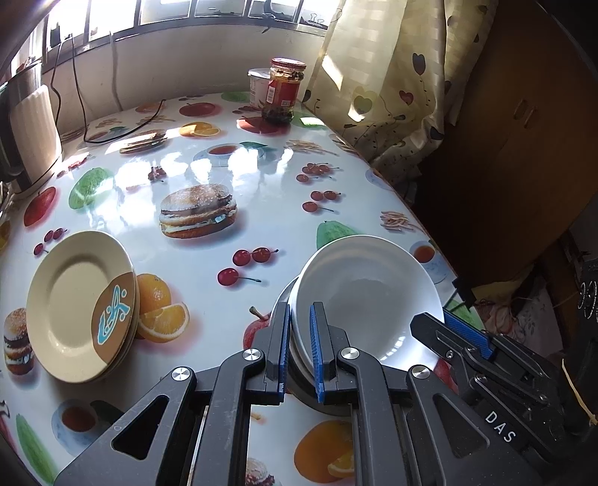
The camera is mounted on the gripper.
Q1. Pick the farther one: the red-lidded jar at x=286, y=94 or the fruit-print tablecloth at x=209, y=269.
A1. The red-lidded jar.

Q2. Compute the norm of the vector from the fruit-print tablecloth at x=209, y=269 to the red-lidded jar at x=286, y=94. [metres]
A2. 0.343 m.

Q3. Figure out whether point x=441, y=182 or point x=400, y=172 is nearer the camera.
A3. Point x=400, y=172.

